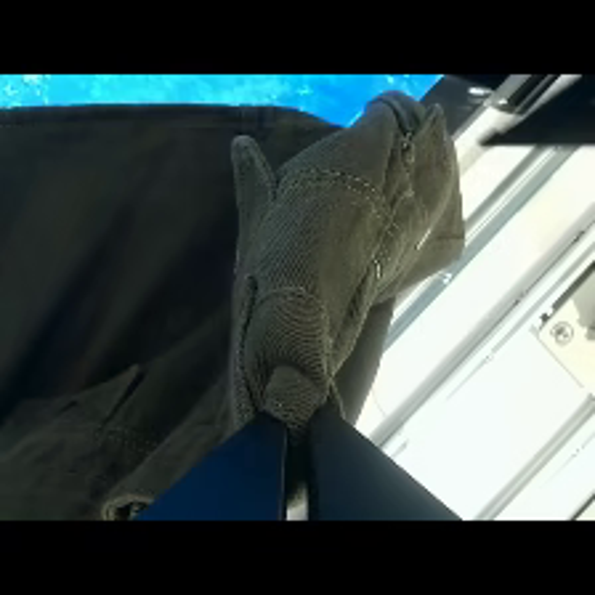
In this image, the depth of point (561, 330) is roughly 52.0 cm.
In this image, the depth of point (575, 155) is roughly 48.4 cm.
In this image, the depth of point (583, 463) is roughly 55.5 cm.
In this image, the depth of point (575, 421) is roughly 54.5 cm.
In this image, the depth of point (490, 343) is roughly 51.2 cm.
